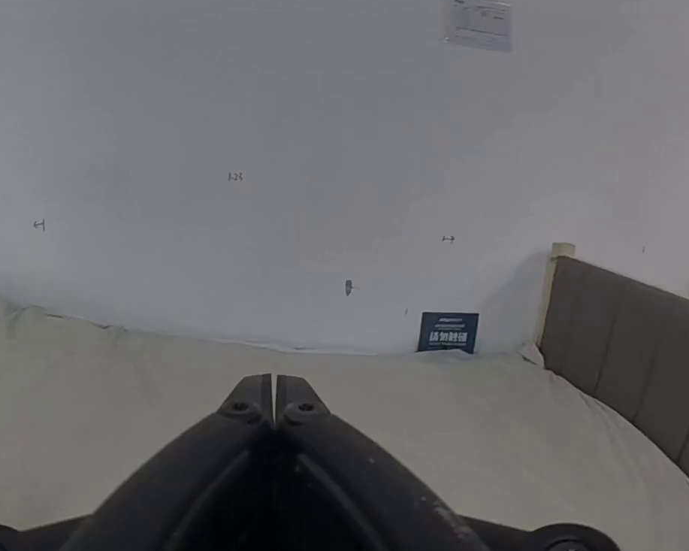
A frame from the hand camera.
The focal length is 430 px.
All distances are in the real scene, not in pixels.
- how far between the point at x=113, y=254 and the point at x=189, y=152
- Roughly 0.388 metres
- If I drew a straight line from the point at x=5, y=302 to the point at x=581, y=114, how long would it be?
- Roughly 1.885 metres
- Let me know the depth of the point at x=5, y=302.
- Roughly 1.044 metres
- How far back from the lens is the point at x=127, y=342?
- Roughly 1.018 metres
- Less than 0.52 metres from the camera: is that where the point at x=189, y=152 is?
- Nope
